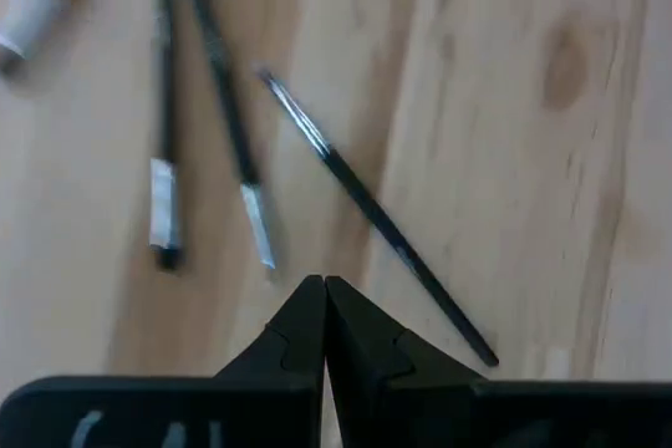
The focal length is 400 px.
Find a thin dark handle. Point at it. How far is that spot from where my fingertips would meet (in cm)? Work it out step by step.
Where the fingertips would meet: at (330, 297), depth ≈ 11.0 cm
Thin dark handle: at (360, 194), depth ≈ 15.2 cm
Forward = object depth - fingertip depth = 15.2 - 11.0 = 4.2 cm
Right of the fingertips ≈ 1.5 cm
Down from the fingertips ≈ -3.1 cm
Distance = sqrt(forward^2 + right^2 + down^2) = sqrt(4.2^2 + 1.5^2 + (-3.1)^2) = 5.4 cm
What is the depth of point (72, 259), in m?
0.145
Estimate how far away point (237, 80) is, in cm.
15.1
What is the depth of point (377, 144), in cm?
15.4
